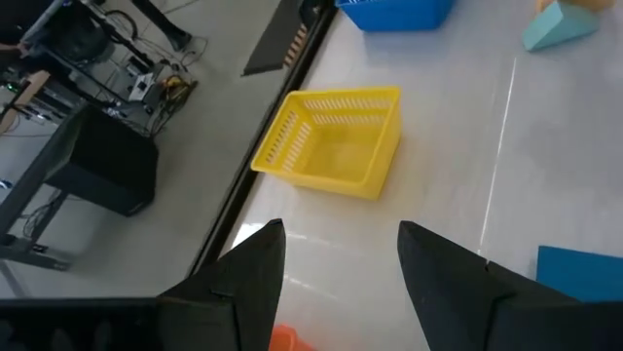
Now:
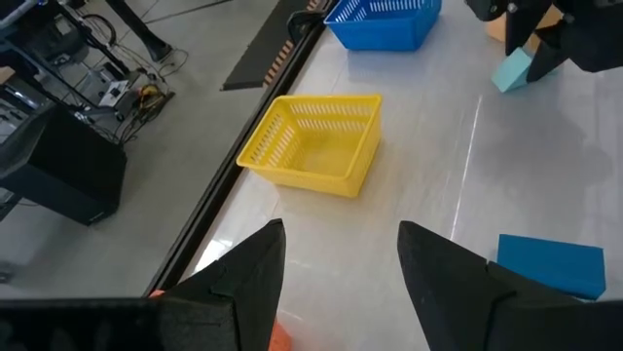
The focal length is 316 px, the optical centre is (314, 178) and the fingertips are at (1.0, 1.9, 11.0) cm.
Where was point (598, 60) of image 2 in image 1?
out of view
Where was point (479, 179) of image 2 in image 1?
[512, 176]
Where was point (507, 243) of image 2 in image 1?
[548, 255]
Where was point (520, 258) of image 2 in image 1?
[563, 274]
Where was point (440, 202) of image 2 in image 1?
[469, 204]
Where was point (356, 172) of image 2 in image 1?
[375, 175]
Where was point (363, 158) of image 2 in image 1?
[382, 159]
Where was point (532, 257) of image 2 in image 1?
[579, 275]
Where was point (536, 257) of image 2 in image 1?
[584, 275]
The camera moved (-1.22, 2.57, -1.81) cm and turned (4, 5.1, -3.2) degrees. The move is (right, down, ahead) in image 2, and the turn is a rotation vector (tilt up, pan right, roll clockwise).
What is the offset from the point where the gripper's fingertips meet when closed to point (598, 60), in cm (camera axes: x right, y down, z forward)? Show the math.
Match in image 1: out of view, so can't triangulate
Estimated depth ~ 21.4 cm
Right of the camera ~ 19.4 cm
Down from the camera ~ -8.0 cm
From the fingertips = (right, down, depth) - fingertips = (19.4, -8.0, 21.4) - (1.0, 1.9, 11.0) = (18.4, -9.9, 10.4) cm
Would the fingertips close on that exact spot? no
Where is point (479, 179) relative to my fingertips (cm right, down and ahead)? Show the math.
Match in image 1: (512, 176)
Lens distortion: small
With the camera's turn undone = (512, 176) rotated by (-4, -5.1, 3.2) degrees = (475, 207)
Shift in y = 207 - 179 = 28 px
Pixels from centre = 207 - 178 = 29 px
Depth = (focal length * move down - pixels from centre * move ahead) / shift = (316 * 2.57 - 29 * (-1.81)) / 28 = (812.12 - (-52.49)) / 28 = 864.61 / 28 = 30.9 cm
Right of the camera = (x - centre x) * depth / focal length = (479 - 314) * 30.9 / 316 = 16.1 cm
Down from the camera = (y - centre y) * depth / focal length = (179 - 178) * 30.9 / 316 = 0.1 cm
From the fingertips = (right, down, depth) - fingertips = (16.1, 0.1, 30.9) - (1.0, 1.9, 11.0) = (15.1, -1.8, 19.9) cm
Would the fingertips close on that exact spot? no
